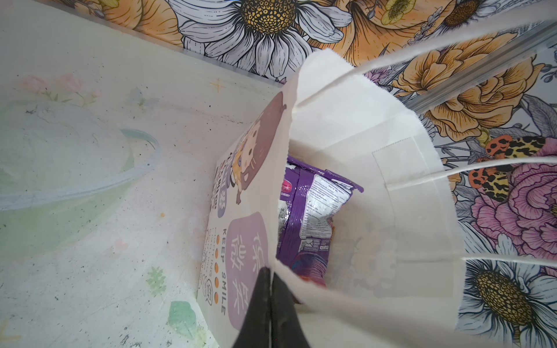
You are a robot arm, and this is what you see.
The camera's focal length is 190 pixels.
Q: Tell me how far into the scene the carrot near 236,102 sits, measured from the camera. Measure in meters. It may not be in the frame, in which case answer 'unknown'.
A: unknown
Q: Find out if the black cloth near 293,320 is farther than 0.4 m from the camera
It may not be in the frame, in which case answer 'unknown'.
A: unknown
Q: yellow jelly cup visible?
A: Nope
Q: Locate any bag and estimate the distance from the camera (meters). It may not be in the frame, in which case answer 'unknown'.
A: 392,211, 0.217 m
